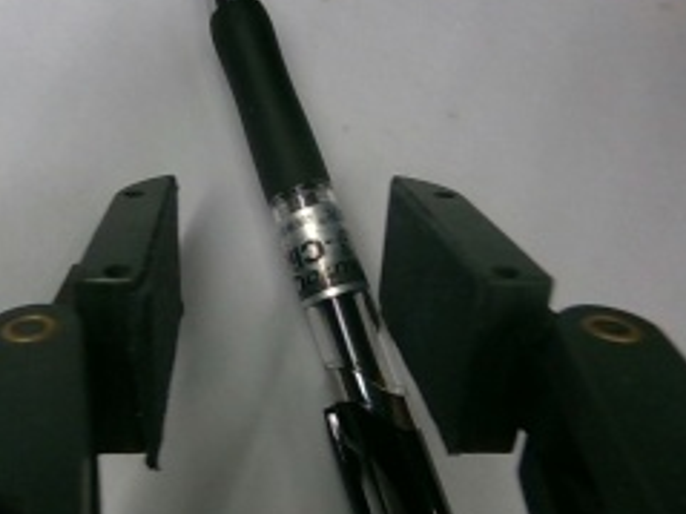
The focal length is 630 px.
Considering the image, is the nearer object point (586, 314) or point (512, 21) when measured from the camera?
point (586, 314)

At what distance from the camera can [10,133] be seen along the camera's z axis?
0.107 metres

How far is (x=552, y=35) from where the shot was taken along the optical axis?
0.140 meters

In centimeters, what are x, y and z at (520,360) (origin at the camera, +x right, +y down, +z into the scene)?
(2.1, 1.2, 7.9)

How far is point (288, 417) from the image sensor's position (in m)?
0.106

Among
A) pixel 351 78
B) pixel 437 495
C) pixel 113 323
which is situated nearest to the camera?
pixel 113 323

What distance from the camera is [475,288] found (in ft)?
0.249

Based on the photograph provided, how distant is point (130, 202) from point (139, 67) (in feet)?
0.136

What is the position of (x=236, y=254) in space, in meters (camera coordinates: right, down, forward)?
(-0.019, -0.001, 0.111)

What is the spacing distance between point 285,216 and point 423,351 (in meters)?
0.033

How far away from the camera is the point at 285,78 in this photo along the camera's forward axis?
0.371 feet

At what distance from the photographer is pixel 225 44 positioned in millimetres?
114

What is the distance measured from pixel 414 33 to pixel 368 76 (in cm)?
1.5

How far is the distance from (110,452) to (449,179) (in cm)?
8.0

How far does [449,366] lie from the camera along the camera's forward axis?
0.083 m

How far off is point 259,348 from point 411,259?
3.2 cm

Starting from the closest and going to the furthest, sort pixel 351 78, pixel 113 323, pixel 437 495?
1. pixel 113 323
2. pixel 437 495
3. pixel 351 78

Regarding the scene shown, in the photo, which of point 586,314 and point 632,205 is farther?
point 632,205

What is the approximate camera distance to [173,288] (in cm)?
9.1

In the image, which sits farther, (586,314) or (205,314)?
(205,314)

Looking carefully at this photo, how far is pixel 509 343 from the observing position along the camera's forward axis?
78 mm

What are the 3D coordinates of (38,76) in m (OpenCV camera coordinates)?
(-0.058, -0.035, 0.111)

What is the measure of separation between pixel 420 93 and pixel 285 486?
0.079 m
